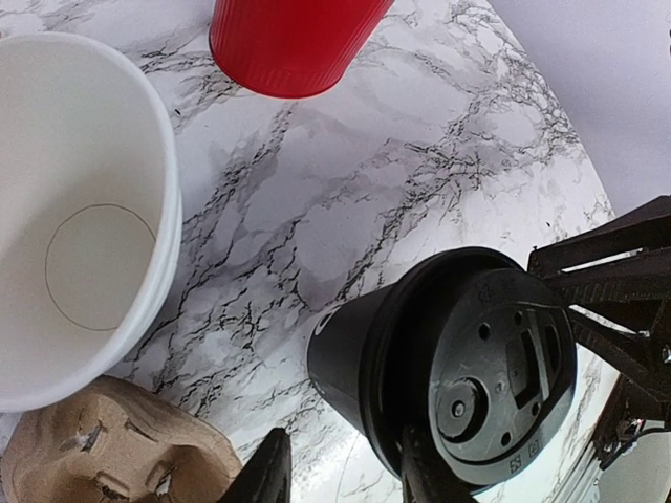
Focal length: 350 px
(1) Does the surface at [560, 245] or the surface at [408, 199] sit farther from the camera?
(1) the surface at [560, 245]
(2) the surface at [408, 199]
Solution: 2
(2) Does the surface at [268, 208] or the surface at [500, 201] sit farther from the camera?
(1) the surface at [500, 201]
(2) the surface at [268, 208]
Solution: 1
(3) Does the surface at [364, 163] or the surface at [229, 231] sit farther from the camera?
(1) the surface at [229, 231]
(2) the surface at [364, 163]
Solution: 2
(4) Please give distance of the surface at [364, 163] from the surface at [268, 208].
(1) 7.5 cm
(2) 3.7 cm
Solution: 1
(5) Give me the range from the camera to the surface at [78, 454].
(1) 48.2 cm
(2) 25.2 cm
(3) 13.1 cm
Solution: 3
